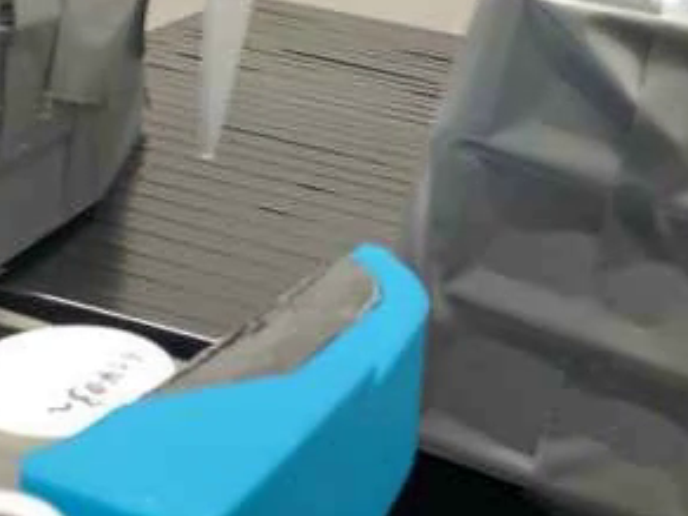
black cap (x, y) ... not in frame
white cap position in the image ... (62, 401)
